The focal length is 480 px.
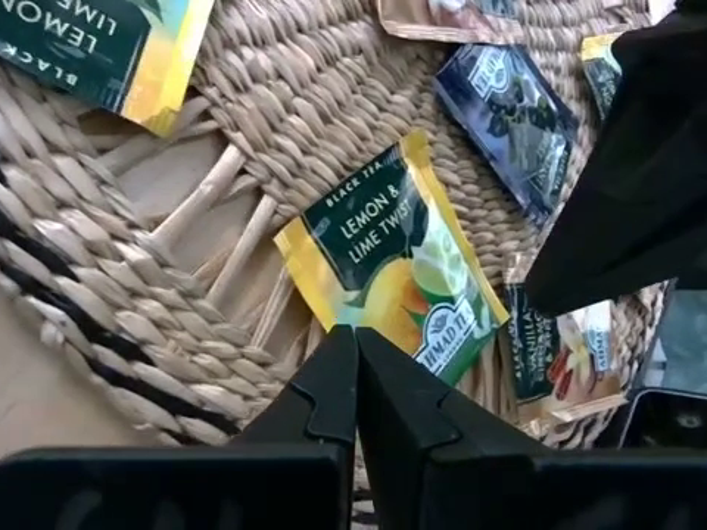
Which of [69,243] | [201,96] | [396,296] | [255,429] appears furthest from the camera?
[396,296]

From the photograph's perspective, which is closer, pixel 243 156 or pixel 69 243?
pixel 69 243

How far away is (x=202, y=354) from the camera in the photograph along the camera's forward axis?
10.8cm

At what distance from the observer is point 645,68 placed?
0.421 feet

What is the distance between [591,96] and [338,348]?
0.722 ft

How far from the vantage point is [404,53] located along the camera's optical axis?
163 mm

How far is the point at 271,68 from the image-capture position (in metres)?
0.129

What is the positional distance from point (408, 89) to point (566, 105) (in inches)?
4.14

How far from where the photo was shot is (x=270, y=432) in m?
0.060

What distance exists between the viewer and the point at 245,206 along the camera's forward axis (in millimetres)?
120

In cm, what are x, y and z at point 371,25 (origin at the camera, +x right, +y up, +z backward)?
(0.6, 7.7, -15.4)

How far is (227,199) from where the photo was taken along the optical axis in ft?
0.384

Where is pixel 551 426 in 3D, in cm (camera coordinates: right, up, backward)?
(7.8, -6.4, -19.5)

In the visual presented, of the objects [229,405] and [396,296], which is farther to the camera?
[396,296]

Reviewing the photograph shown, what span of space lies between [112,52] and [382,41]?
89 mm

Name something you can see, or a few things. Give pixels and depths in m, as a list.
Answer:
- dark blue sachet [513,109]: 0.192 m

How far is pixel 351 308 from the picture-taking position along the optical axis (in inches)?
5.07
